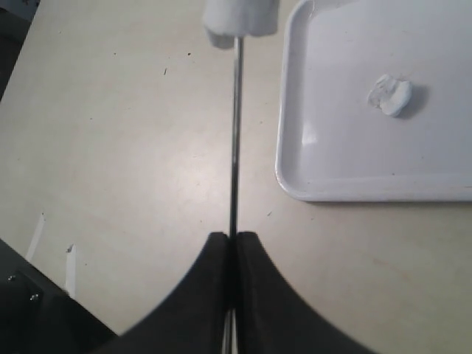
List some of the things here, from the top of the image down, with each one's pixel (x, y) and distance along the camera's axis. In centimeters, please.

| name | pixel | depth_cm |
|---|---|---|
| white clay lump | [391, 95] | 26.2 |
| white tray | [332, 146] | 29.0 |

